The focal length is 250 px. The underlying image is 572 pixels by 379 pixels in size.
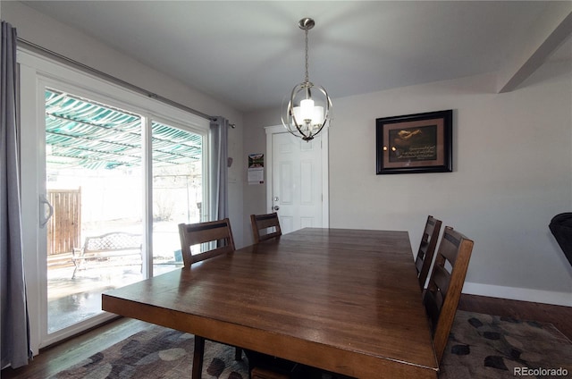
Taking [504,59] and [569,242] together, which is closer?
[569,242]

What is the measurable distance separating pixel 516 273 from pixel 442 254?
2.40 m

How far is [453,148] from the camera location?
9.38ft

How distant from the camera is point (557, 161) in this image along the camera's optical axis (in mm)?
2490

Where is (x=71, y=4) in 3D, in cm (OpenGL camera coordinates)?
(-146, 125, -173)

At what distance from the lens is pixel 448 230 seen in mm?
1136

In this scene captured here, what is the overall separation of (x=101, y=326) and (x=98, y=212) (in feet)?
3.20

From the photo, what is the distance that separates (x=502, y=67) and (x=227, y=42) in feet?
8.93

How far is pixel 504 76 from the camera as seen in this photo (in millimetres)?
2516

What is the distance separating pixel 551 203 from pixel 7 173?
4423mm

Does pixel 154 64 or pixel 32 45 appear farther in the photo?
pixel 154 64

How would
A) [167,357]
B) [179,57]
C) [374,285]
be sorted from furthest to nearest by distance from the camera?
1. [179,57]
2. [167,357]
3. [374,285]

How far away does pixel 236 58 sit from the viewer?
243cm

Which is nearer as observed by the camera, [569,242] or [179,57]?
[569,242]

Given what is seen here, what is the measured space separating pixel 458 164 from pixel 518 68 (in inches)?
39.6

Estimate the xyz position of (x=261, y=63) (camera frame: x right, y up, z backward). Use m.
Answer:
(-0.24, 1.25, -2.53)

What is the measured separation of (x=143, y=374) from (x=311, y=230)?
1.58 metres

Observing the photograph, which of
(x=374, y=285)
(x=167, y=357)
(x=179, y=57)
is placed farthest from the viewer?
(x=179, y=57)

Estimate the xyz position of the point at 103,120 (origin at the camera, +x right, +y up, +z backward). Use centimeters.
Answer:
(-165, 63, -230)

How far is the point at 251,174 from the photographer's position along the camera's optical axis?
4.01 meters

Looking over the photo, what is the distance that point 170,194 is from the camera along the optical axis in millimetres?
2949

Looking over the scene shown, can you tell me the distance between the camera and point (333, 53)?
234 cm

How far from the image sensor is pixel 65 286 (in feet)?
6.97
